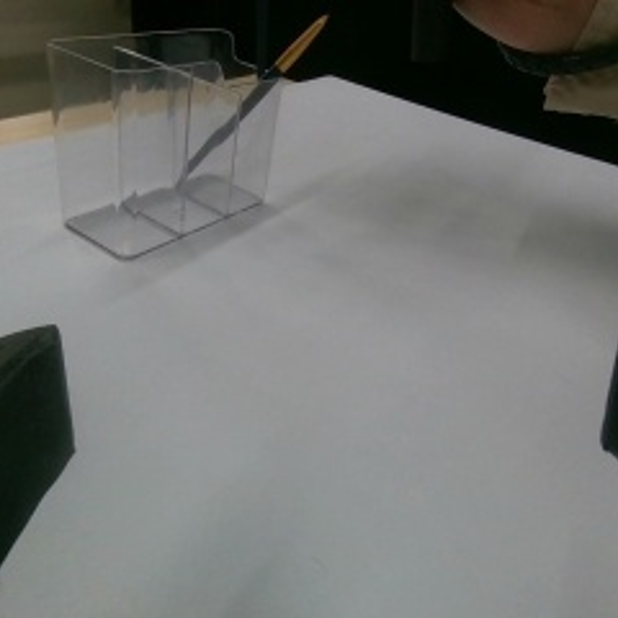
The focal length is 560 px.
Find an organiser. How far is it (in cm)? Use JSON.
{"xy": [166, 109], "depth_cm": 27.8}
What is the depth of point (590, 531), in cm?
20.7
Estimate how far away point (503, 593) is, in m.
0.182
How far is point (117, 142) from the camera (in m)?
0.270
